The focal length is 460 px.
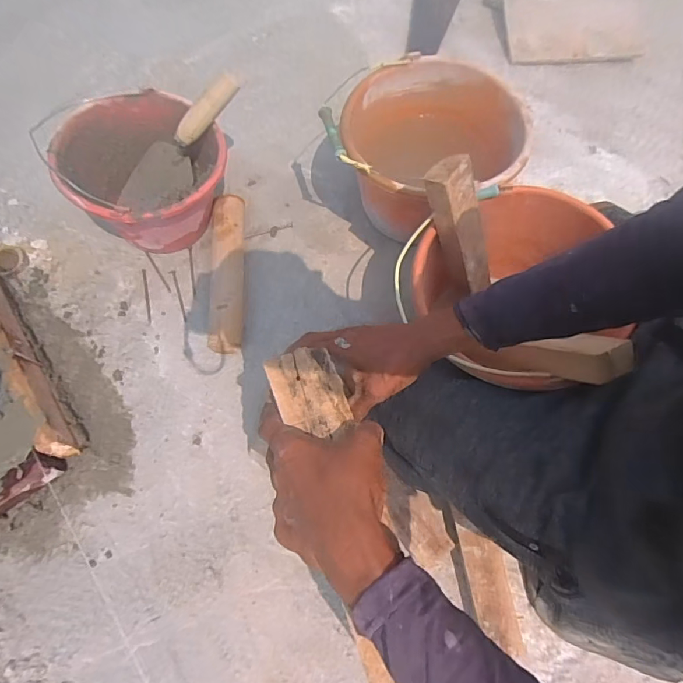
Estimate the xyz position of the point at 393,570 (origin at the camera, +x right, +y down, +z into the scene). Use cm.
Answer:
(3.0, 13.2, 26.6)

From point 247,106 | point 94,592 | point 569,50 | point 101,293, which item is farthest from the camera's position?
point 569,50

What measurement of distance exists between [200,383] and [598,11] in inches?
49.81

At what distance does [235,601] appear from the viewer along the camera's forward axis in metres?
0.635

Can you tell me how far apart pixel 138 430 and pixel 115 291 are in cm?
25.2

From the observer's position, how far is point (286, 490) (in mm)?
336

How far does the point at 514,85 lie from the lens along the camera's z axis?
1031 mm

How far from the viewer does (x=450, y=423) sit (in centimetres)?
52.5

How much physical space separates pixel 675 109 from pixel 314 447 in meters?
1.179

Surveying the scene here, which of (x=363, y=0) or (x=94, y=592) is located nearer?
(x=94, y=592)

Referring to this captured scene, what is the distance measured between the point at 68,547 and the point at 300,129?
837mm

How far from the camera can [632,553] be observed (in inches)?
14.67

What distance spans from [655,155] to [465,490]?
882 mm

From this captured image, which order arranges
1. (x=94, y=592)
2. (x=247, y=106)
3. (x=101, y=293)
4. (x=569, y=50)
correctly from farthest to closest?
(x=569, y=50) → (x=247, y=106) → (x=101, y=293) → (x=94, y=592)

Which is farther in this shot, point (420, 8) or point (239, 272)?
point (420, 8)

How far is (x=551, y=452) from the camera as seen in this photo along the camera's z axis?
481 mm

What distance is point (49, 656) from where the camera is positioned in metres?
0.595

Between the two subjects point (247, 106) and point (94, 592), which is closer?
point (94, 592)

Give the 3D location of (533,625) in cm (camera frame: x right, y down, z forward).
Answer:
(26.9, 39.8, 64.9)

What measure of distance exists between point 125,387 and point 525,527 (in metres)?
0.596

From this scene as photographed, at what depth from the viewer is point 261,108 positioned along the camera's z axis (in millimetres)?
953

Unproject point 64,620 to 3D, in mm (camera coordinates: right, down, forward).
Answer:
(-364, 367, 609)

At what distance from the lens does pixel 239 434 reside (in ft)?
2.358
